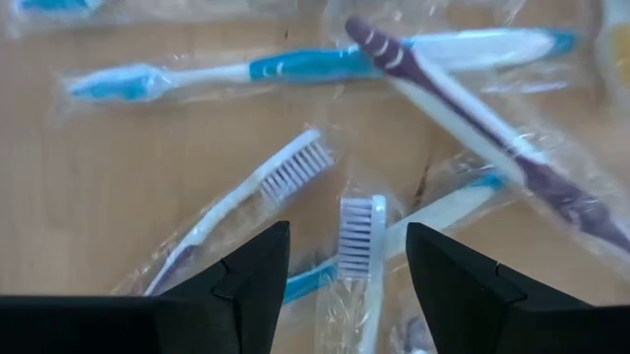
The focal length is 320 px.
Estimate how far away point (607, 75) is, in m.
0.11
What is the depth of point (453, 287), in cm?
7.5
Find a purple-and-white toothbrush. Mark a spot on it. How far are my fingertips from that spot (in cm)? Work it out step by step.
Where the fingertips would meet: at (347, 235), depth: about 11.0 cm
Purple-and-white toothbrush: at (458, 111), depth: about 10.5 cm
Ahead = object depth - fingertip depth = 10.5 - 11.0 = -0.5 cm
Right of the fingertips: about 3.6 cm
Down from the fingertips: about -4.2 cm
Distance = sqrt(ahead^2 + right^2 + down^2) = sqrt((-0.5)^2 + 3.6^2 + (-4.2)^2) = 5.6 cm
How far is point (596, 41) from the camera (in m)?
0.11
